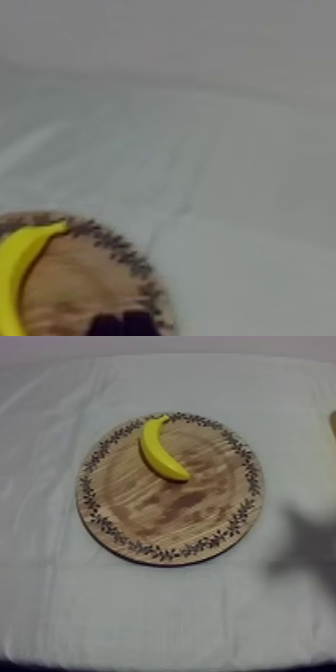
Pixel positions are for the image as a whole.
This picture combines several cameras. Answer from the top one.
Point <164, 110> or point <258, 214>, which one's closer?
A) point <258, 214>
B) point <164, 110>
A

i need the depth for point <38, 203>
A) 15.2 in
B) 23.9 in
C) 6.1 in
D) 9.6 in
B

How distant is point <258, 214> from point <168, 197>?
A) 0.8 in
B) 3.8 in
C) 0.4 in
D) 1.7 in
B

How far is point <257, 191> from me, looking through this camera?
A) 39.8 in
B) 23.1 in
B

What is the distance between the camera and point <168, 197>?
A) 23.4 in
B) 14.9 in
A

